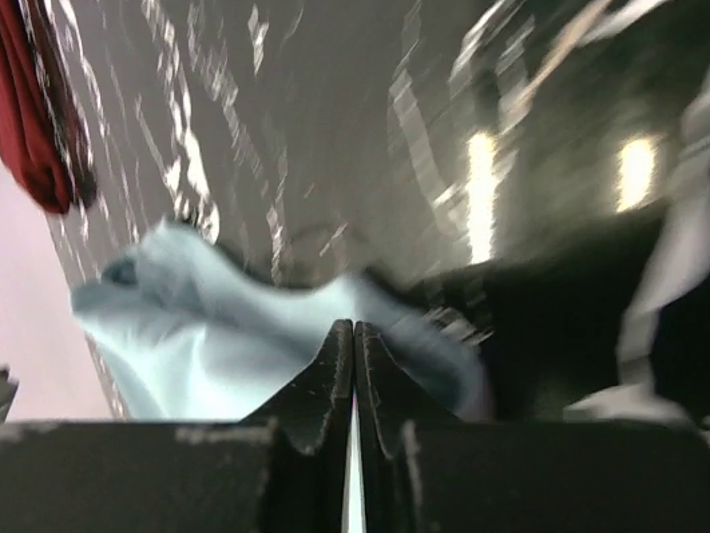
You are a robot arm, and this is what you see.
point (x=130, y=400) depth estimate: 306 millimetres
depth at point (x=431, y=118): 117 millimetres
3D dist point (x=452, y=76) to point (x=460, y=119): 9 millimetres
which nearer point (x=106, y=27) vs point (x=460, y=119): point (x=460, y=119)
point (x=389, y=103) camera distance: 126 millimetres
